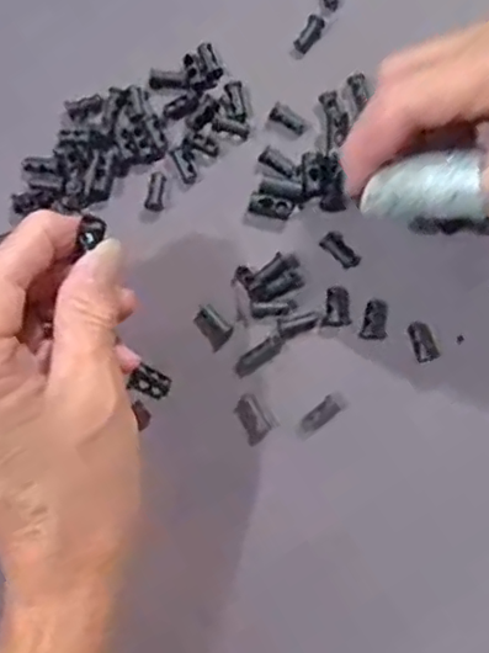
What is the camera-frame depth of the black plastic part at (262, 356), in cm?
29.7
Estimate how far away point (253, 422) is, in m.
0.292
